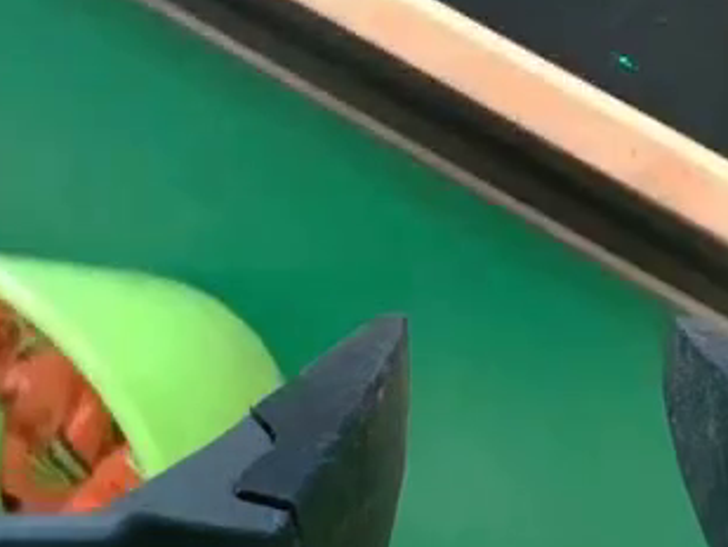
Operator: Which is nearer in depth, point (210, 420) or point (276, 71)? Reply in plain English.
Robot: Comparing how far point (210, 420) and point (276, 71) are from the camera, the nearer is point (210, 420).
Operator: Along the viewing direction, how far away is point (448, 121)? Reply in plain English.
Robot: From the lens, point (448, 121) is about 233 mm away.
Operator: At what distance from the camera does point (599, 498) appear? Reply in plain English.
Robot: Point (599, 498) sits 238 mm from the camera.
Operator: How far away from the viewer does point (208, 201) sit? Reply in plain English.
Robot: Along the camera's viewing axis, point (208, 201) is 263 mm out.
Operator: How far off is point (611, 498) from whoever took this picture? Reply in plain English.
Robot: Measured from the camera, point (611, 498) is 237 mm away.
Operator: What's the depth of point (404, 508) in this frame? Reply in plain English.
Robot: The camera sees point (404, 508) at a depth of 252 mm.
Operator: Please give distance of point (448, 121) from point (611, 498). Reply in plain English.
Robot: The actual distance between point (448, 121) and point (611, 498) is close to 129 mm.
